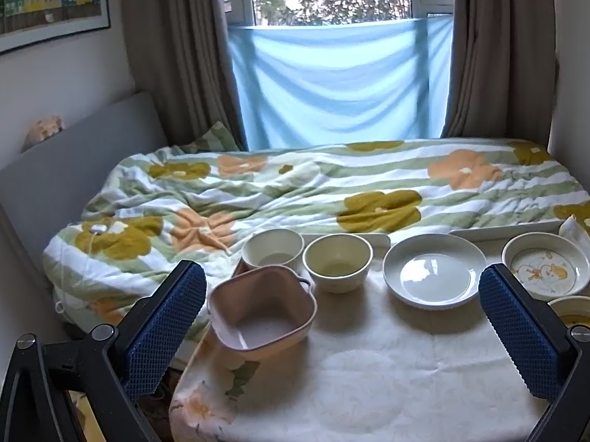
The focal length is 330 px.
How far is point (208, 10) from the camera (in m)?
1.425
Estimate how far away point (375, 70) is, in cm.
165.5
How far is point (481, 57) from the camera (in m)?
1.463
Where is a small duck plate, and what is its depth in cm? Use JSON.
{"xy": [547, 266], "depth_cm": 54.1}
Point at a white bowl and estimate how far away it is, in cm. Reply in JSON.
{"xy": [272, 249], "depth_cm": 64.7}
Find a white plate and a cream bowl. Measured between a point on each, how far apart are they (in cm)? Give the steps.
White plate: pixel (433, 273), depth ≈ 58.5 cm
Cream bowl: pixel (337, 261), depth ≈ 60.5 cm
Gap across the image ≈ 18.6 cm
Depth gap = 60.5 - 58.5 = 2.0 cm
Straight-line distance = √(gap across the image² + depth gap²) = √(18.6² + 2.0²) = 18.7 cm
